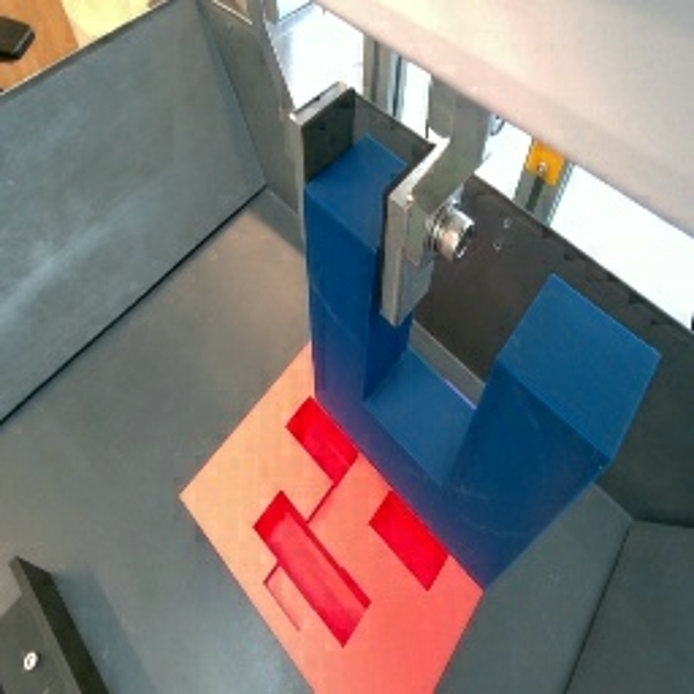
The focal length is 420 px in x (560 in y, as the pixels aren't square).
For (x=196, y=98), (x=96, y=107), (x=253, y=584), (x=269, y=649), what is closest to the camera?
(x=253, y=584)

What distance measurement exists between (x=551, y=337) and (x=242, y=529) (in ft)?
1.008

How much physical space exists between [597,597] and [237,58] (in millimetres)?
598

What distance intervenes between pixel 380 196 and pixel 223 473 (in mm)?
298

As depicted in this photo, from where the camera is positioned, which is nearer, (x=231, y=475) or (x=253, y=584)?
(x=253, y=584)

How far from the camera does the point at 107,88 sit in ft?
1.644

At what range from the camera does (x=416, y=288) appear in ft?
0.434

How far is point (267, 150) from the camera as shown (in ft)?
1.877

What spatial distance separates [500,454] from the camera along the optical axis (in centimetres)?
12.3

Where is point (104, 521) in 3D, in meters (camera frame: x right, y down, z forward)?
(-0.231, 0.129, 0.412)

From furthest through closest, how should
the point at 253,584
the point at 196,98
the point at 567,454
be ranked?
1. the point at 196,98
2. the point at 253,584
3. the point at 567,454

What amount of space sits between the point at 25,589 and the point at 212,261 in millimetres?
326

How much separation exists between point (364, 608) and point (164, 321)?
33.8cm

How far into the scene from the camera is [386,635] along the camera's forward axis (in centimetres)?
32.3

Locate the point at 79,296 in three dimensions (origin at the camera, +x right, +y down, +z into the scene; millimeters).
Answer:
(-302, -44, 488)

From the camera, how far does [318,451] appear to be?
0.408 m

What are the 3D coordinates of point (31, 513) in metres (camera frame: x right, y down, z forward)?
(-0.306, 0.125, 0.416)

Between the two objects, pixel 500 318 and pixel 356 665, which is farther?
pixel 500 318

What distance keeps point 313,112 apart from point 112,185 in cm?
47.4

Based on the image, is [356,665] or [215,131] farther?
[215,131]

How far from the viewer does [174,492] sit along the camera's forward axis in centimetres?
42.5

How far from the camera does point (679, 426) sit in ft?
1.110

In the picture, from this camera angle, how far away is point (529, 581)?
38.9cm
